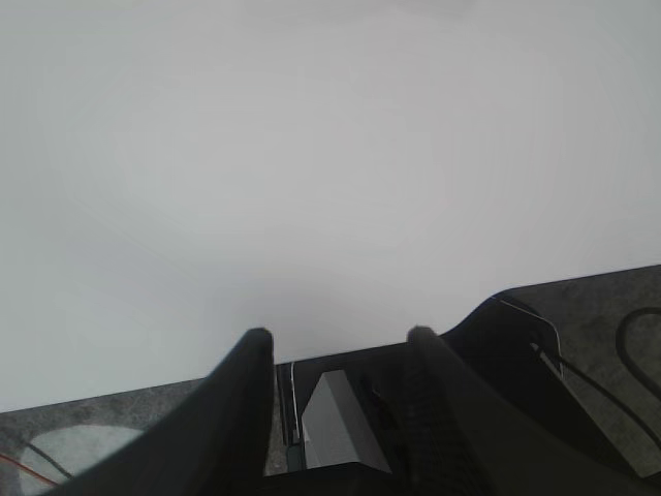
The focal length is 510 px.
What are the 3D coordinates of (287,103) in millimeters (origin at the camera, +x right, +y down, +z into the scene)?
(-29, -86, 343)

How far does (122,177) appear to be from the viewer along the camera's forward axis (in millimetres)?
325

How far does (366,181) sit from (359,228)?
1.30 inches

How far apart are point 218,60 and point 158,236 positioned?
0.122 metres

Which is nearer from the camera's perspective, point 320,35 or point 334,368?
point 320,35

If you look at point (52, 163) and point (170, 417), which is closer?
point (170, 417)

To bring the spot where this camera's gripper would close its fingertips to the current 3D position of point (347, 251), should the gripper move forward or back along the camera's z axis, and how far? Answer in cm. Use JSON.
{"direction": "forward", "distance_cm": 22.6}

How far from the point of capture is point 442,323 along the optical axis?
356 millimetres

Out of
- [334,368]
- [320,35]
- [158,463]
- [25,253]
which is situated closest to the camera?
[158,463]

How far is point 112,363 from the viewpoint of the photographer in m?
0.320

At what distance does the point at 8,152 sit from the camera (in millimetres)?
315

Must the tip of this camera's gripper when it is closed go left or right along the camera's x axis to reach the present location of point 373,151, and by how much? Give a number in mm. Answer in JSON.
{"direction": "right", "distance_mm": 27}

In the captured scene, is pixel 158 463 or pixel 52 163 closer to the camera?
pixel 158 463

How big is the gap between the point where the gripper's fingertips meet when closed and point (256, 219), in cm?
22.6

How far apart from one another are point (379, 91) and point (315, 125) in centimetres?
5.1

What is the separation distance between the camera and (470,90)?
363mm

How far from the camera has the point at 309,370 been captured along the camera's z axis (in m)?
1.073

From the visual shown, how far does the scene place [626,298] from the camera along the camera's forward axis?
58.53 inches

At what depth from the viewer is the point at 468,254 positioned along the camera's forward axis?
1.182 feet

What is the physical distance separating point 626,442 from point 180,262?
1599mm

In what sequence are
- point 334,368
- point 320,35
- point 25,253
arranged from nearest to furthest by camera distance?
point 25,253 → point 320,35 → point 334,368

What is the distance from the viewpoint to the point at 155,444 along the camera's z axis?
0.073m

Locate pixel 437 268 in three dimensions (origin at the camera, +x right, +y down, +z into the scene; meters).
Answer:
(0.075, 0.026, 0.356)

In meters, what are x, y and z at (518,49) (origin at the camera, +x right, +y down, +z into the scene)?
(0.135, -0.131, 0.369)

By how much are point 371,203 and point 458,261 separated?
7.5 cm

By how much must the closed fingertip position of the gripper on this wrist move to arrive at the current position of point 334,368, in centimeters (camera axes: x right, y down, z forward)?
(0.4, 24.1, 89.2)

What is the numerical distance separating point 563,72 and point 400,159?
0.458 feet
